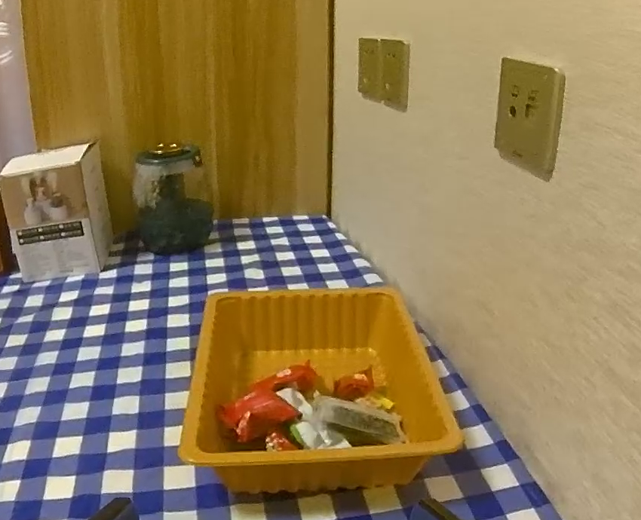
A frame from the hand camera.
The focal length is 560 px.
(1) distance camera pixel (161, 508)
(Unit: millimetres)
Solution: 415 millimeters
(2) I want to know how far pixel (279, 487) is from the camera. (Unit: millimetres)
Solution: 428 millimeters
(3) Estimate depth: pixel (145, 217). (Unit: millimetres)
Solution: 871 millimeters
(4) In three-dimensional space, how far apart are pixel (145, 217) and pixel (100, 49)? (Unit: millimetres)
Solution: 299 millimeters
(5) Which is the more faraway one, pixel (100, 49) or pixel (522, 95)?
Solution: pixel (100, 49)
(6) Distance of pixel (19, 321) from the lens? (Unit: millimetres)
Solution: 701 millimeters
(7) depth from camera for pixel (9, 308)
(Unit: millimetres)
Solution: 734 millimeters
